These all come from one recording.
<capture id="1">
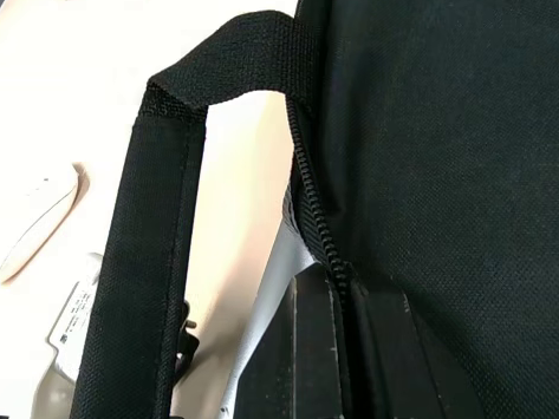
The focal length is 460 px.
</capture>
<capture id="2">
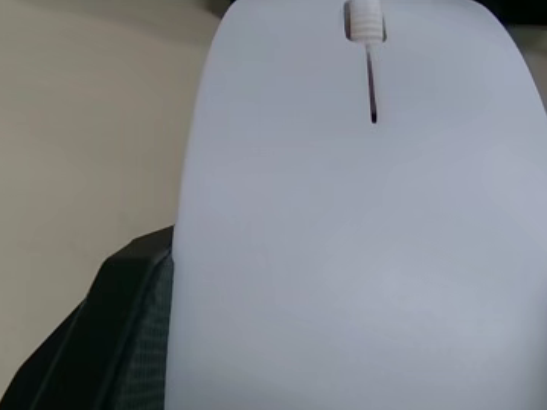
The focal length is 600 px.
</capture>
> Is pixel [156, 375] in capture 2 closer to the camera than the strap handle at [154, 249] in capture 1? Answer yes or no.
Yes
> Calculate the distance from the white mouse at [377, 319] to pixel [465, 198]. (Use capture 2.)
Approximately 22 mm
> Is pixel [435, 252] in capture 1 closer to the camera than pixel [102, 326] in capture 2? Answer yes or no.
No
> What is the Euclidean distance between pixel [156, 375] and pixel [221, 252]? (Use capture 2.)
Approximately 17 mm
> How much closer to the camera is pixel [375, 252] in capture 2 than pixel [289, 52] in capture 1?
41 mm
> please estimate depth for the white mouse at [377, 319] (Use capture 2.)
Approximately 73 mm
